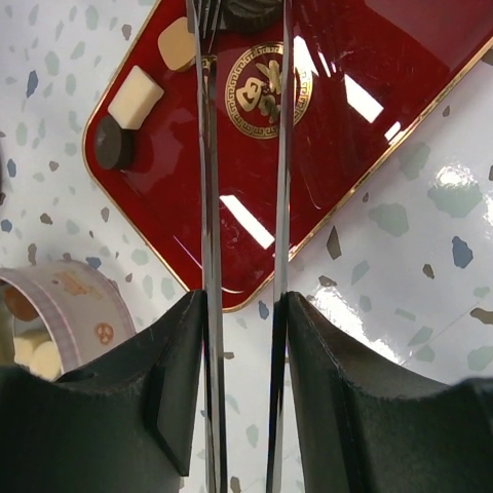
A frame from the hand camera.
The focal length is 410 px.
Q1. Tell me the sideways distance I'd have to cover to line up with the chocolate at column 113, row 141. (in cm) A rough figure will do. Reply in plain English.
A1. 9 cm to the left, approximately.

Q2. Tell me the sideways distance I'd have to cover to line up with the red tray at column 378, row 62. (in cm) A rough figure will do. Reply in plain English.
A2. 7 cm to the right, approximately.

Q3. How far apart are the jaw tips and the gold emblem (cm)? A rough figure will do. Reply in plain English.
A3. Estimated at 14 cm.

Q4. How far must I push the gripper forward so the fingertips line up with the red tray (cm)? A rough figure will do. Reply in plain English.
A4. 13 cm along the approach axis.

